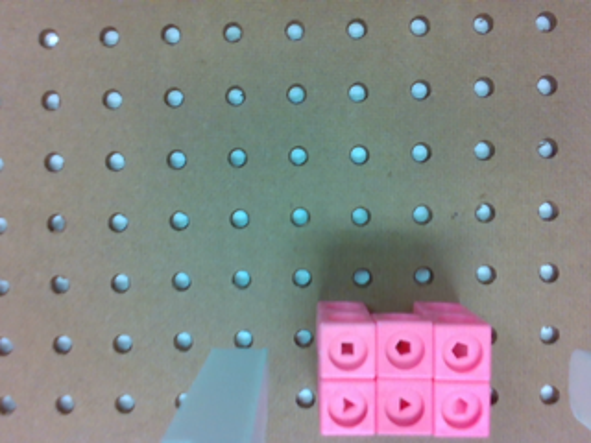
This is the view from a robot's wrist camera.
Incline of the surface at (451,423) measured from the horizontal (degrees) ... 15
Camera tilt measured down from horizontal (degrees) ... 87
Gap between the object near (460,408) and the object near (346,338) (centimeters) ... 2.1
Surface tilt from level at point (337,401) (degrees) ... 11
